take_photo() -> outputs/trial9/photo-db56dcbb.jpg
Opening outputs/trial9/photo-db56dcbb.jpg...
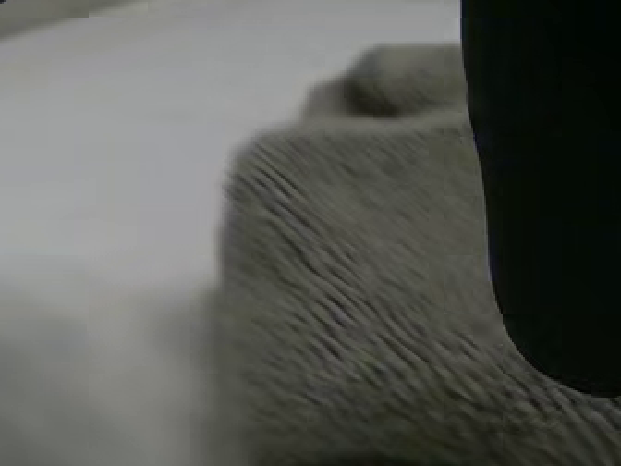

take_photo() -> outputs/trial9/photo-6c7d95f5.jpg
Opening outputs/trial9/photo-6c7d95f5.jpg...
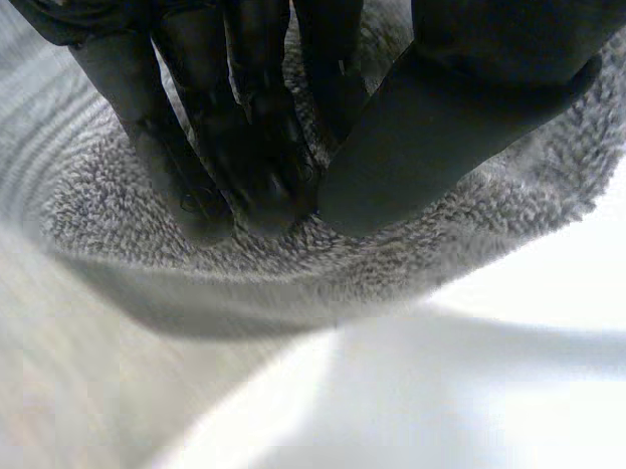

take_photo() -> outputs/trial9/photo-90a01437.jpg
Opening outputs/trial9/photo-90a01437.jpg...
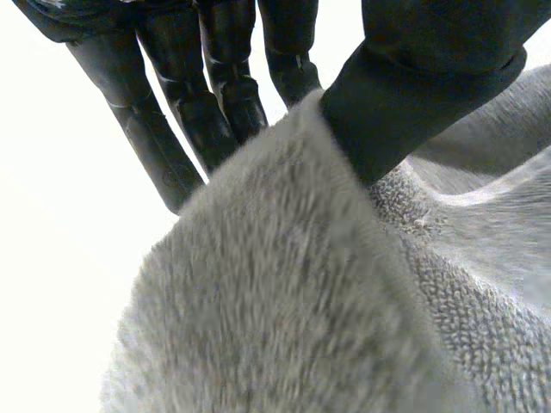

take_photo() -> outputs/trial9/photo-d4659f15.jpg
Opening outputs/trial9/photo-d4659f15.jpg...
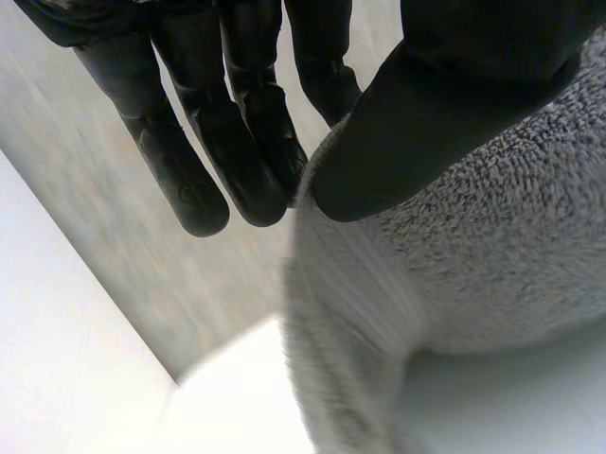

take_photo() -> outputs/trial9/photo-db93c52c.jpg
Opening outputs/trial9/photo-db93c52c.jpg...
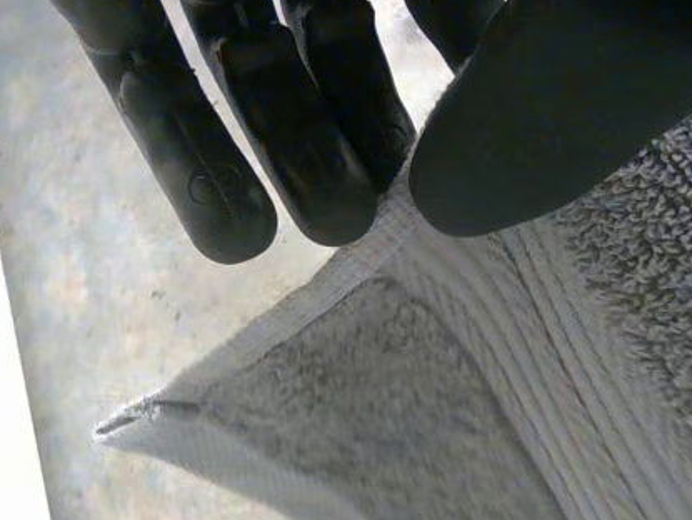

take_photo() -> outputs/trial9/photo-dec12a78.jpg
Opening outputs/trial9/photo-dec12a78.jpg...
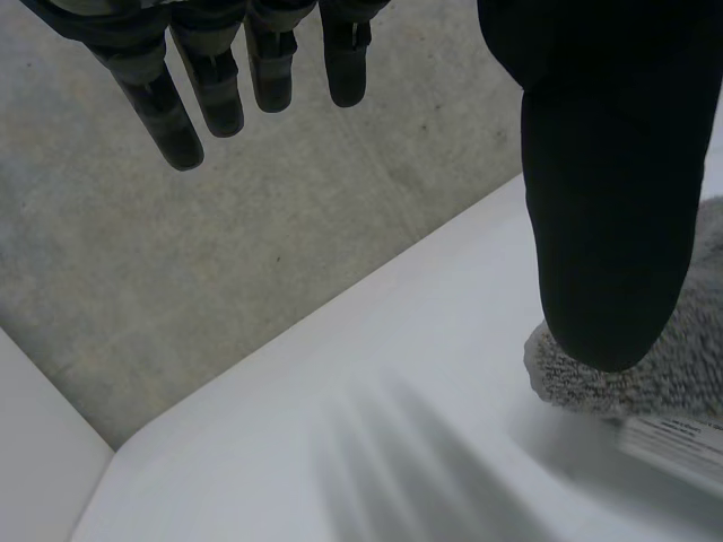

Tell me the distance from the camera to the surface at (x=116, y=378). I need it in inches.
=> 25.4 inches.
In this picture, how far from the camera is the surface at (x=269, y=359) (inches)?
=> 24.5 inches.
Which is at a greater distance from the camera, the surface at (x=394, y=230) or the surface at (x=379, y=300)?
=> The surface at (x=394, y=230).
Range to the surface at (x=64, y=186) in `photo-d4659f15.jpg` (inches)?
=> 25.6 inches.
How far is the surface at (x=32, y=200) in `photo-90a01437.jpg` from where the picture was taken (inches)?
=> 22.7 inches.
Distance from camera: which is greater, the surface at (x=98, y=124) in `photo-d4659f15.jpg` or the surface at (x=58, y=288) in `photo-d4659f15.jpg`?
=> The surface at (x=98, y=124) in `photo-d4659f15.jpg`.
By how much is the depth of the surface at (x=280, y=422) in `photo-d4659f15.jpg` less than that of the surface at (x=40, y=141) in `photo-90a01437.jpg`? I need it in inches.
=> 5.1 inches.
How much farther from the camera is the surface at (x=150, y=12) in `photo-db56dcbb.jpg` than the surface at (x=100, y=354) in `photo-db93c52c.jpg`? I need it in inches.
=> 3.9 inches.
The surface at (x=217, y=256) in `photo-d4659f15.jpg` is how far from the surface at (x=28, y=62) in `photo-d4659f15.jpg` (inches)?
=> 17.8 inches.
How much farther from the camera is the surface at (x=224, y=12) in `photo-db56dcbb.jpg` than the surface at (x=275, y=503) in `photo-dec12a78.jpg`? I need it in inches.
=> 14.8 inches.
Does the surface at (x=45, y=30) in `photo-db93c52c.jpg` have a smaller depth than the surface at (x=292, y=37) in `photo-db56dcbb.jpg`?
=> No.
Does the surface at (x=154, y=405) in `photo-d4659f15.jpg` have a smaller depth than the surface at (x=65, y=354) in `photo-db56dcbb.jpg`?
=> No.
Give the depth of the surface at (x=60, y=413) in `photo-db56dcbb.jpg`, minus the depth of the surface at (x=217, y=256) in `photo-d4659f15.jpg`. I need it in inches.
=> -19.6 inches.
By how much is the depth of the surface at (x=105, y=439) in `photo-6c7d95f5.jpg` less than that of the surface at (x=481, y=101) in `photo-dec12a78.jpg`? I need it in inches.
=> 7.2 inches.
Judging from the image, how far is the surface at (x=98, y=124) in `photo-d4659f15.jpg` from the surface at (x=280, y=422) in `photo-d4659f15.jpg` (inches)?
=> 22.4 inches.
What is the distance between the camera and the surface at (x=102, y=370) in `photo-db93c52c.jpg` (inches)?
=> 25.3 inches.
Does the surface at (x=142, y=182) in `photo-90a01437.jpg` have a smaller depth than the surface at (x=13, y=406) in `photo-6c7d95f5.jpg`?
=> No.
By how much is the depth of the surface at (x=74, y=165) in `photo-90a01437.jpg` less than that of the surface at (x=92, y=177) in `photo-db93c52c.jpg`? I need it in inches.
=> 5.0 inches.
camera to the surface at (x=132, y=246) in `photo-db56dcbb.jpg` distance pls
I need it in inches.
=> 11.5 inches.
